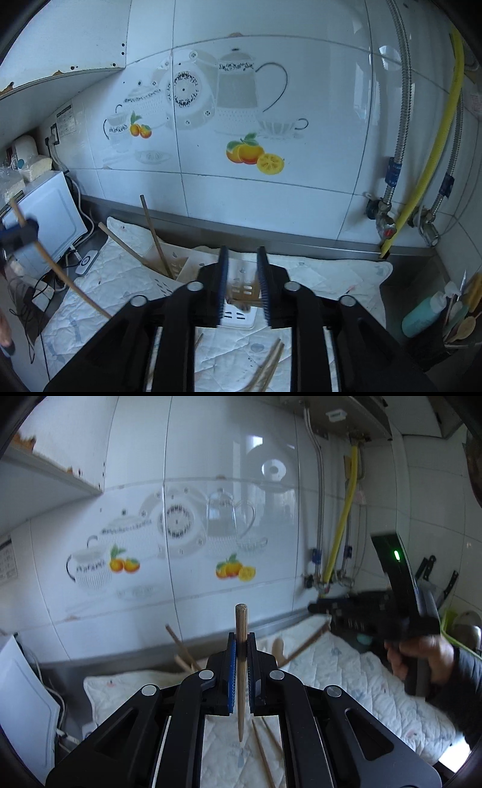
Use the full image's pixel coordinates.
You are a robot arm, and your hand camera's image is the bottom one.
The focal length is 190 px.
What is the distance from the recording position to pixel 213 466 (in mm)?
322

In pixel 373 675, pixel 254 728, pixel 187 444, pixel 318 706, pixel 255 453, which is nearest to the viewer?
pixel 318 706

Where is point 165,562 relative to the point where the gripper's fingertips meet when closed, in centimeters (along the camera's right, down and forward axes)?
(-15.7, -9.3, 22.2)

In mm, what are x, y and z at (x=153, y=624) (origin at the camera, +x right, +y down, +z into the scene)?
(-203, 75, 383)

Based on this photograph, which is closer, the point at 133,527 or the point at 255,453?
the point at 133,527

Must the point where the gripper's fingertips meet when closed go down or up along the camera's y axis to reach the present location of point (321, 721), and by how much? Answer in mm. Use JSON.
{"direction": "down", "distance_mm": 21}

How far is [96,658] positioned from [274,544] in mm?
541

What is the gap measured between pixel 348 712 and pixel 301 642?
556 millimetres

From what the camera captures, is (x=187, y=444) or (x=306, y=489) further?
(x=306, y=489)

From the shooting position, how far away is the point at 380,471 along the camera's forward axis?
0.414 m

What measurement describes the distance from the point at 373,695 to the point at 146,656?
58.4 cm

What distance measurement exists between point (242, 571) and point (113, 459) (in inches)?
15.41

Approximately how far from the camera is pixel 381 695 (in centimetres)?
33.1

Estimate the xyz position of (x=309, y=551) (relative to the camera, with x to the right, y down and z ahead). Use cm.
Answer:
(19.5, -11.5, 51.3)

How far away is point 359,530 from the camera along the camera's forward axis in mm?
589

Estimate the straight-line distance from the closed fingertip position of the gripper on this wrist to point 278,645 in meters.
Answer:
0.283

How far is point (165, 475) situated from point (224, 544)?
19.8cm

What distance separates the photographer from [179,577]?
37.7 cm

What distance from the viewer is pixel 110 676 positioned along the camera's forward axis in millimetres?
331

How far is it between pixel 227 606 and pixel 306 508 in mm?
340

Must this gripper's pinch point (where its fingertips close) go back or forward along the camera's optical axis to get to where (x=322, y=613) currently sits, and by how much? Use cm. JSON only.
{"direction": "forward", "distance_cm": 10.1}

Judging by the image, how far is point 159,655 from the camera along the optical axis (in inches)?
15.31

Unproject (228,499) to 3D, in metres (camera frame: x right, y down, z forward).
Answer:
(-0.030, -0.196, 0.363)

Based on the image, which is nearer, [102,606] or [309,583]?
[102,606]

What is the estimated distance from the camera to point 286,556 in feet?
1.583

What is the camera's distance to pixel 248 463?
347mm

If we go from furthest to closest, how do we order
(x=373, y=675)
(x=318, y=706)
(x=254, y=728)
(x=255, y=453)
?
(x=373, y=675)
(x=255, y=453)
(x=254, y=728)
(x=318, y=706)
